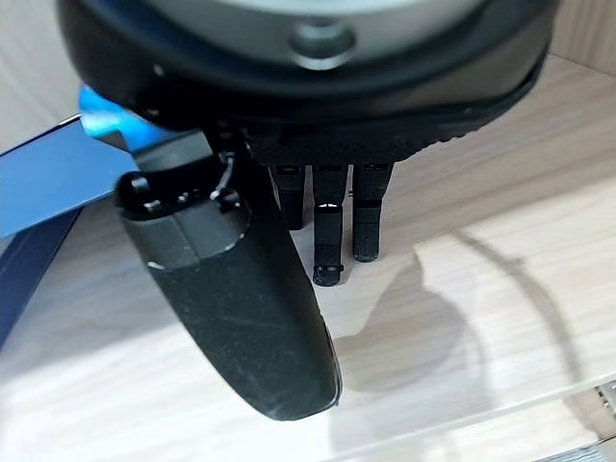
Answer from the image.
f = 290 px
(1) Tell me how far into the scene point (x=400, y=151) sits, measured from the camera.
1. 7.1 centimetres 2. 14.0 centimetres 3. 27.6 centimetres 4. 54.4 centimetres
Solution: 1. 7.1 centimetres
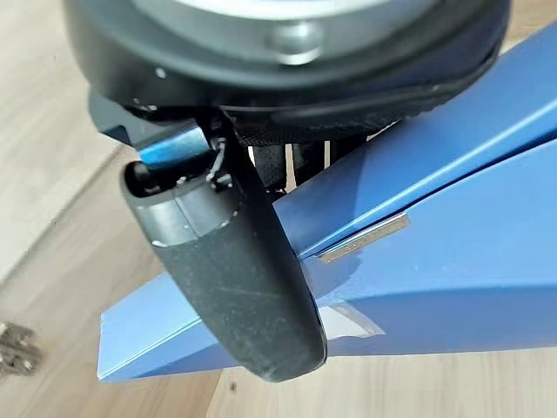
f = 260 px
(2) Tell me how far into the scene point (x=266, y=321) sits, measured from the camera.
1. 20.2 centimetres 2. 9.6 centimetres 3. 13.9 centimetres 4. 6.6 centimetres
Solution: 4. 6.6 centimetres
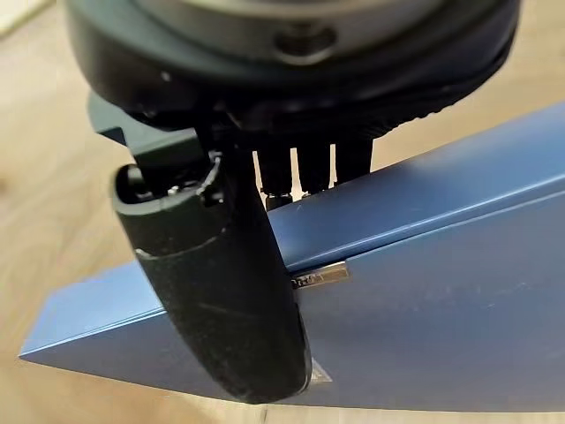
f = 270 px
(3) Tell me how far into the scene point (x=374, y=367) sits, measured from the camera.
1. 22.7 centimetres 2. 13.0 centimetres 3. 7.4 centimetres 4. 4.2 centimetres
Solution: 2. 13.0 centimetres
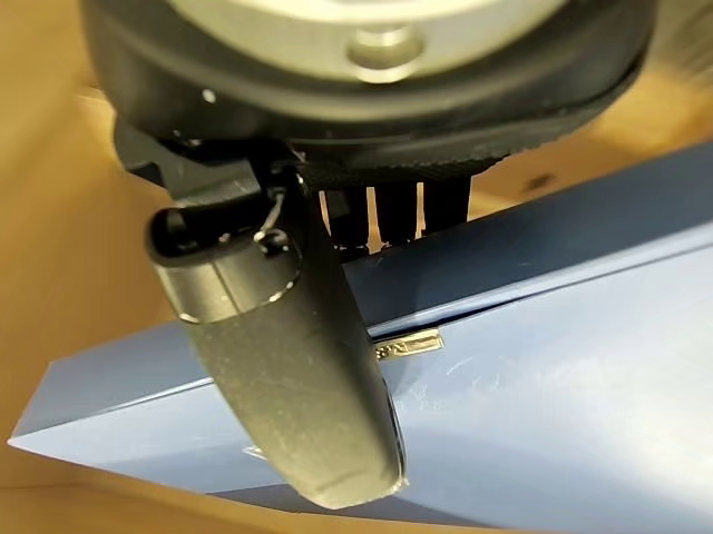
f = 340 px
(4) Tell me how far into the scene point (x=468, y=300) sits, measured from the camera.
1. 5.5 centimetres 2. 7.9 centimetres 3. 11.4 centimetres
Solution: 2. 7.9 centimetres
